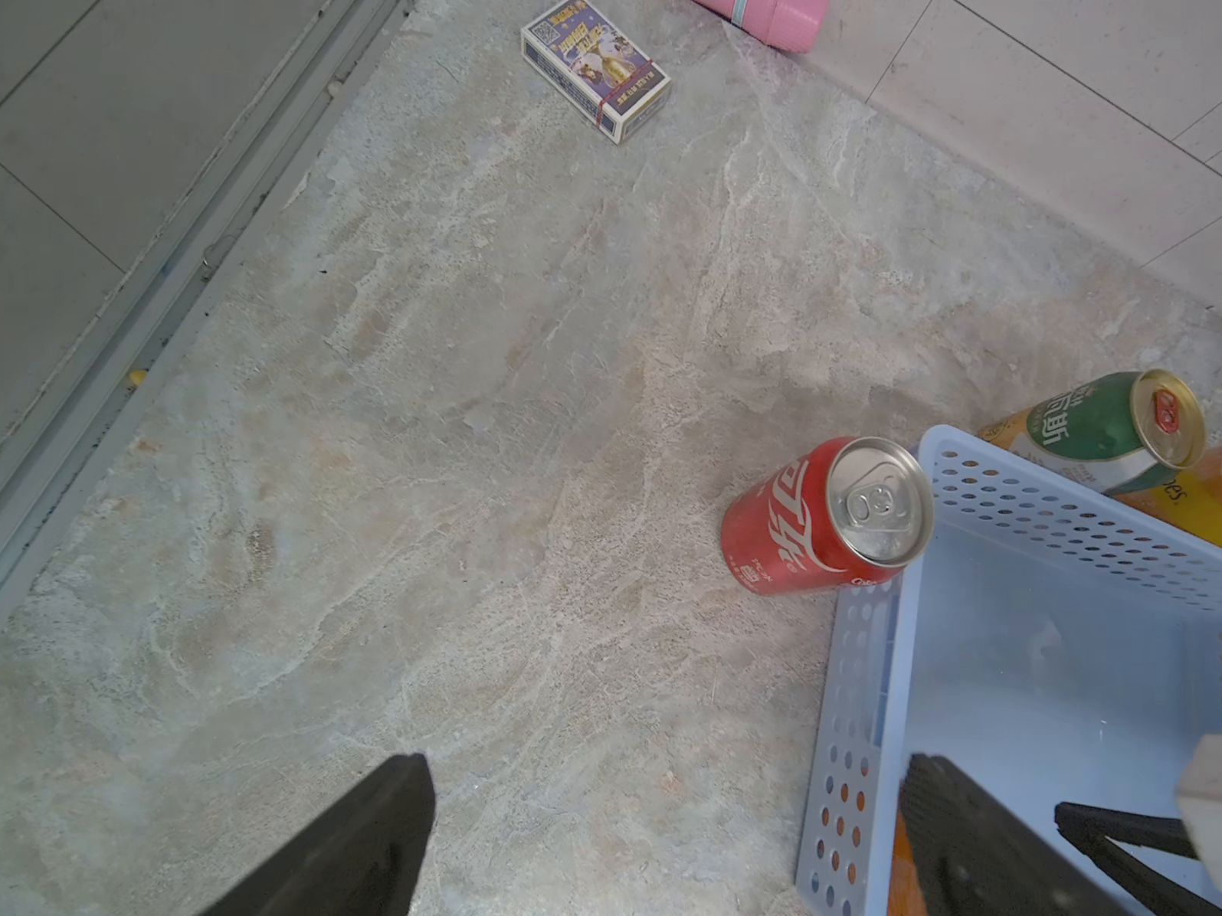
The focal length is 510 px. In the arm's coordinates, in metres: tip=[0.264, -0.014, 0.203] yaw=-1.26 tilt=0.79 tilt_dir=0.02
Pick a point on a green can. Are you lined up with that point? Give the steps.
Green can: at (1122, 429)
Where the gripper would land if lowered straight down: (567, 685)
Error right in the picture ≈ 0.288 m
Error up in the picture ≈ 0.127 m
Picture right, in the arm's axes = (cos(yaw), sin(yaw)) = (cos(-1.26), sin(-1.26)) = (0.306, -0.952)
Picture up, in the arm's axes = (-sin(yaw), cos(yaw)) = (0.952, 0.306)
Move = error right * picture right + error up * picture up = 0.288 * (0.306, -0.952) + 0.127 * (0.952, 0.306) = (0.209, -0.235) m
Goal = tip + move = (0.264, -0.014) + (0.209, -0.235) = (0.473, -0.249) m
Length of the move = sqrt(0.209^2 + (-0.235)^2) = 0.314 m
Lined up (within 0.02 m)? 0.314 >= 0.02, so no
